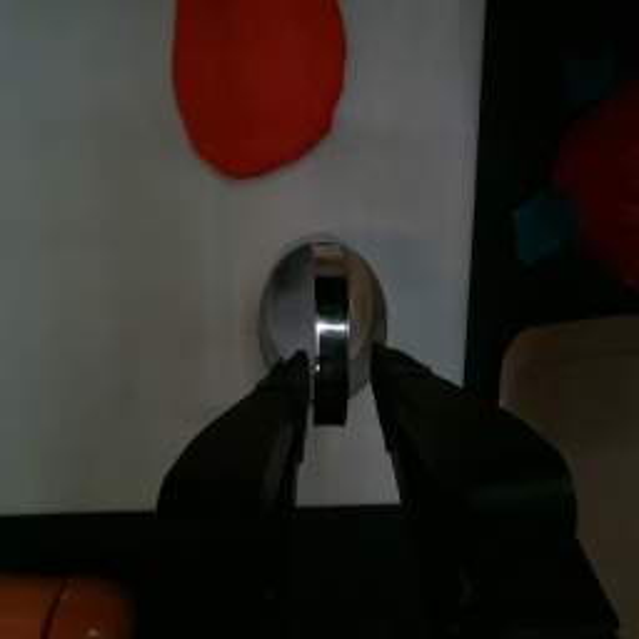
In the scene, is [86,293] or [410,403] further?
[86,293]

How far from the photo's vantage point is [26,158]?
0.183 m

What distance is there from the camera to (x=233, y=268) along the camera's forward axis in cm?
19.4

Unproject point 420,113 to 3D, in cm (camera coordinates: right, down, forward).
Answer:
(5.0, -7.6, 19.0)

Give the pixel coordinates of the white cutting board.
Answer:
(101, 300)

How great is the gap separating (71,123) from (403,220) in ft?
0.532

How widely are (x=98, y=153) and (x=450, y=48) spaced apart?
17.3 cm

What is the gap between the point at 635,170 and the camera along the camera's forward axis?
153 mm

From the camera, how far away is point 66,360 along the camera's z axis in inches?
7.64

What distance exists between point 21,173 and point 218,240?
0.312ft

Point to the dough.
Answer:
(260, 91)

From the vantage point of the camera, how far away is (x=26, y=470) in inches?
7.86

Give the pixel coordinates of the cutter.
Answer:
(315, 290)

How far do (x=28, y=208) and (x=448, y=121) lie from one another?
20.5 cm

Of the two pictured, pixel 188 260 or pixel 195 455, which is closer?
pixel 195 455

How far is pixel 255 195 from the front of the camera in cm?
19.0

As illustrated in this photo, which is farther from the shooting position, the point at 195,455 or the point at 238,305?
the point at 238,305

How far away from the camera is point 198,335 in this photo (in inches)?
7.74

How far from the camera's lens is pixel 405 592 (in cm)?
22.1

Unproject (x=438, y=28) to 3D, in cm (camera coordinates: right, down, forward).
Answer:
(5.8, -10.5, 18.6)
